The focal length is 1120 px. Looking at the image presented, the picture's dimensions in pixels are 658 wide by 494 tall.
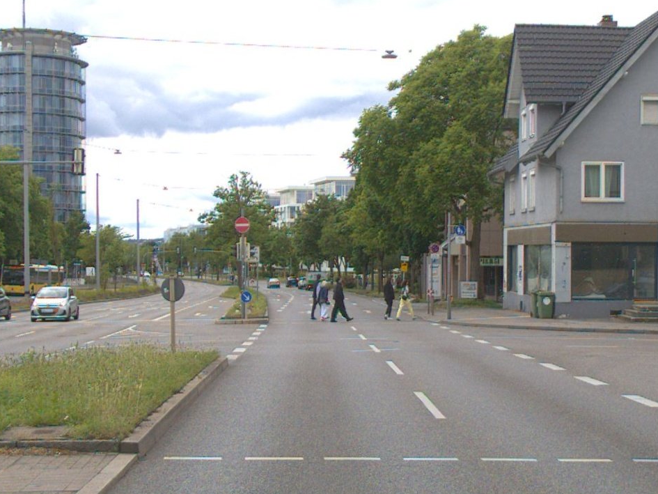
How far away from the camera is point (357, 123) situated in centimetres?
6404

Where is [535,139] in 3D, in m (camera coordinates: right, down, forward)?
(8.77, -4.36, 47.91)

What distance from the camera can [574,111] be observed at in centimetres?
4472

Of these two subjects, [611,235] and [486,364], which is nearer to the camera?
[486,364]

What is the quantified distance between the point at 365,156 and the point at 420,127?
4119 mm

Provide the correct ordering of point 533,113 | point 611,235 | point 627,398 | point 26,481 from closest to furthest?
point 26,481 < point 627,398 < point 611,235 < point 533,113

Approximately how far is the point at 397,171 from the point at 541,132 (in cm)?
1539

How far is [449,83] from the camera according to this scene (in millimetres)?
61908

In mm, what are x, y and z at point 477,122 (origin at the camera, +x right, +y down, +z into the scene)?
(7840, -6227, 59558)

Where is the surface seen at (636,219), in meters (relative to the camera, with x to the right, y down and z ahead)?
(12.03, -1.01, 43.84)

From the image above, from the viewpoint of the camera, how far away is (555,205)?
44063mm

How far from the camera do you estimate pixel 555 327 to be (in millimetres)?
37402

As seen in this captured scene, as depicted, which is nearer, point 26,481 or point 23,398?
point 26,481

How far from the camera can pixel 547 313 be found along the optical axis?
4366 centimetres

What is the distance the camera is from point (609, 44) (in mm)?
48700

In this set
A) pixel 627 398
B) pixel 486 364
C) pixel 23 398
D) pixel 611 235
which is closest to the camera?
pixel 23 398

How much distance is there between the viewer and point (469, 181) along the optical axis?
58386 mm

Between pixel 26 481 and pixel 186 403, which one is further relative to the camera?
pixel 186 403

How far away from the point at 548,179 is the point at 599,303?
522 cm

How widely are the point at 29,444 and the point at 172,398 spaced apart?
335cm

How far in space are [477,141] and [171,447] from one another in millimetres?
50800

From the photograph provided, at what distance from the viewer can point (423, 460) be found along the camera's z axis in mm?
9706

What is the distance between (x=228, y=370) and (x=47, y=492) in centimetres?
1079
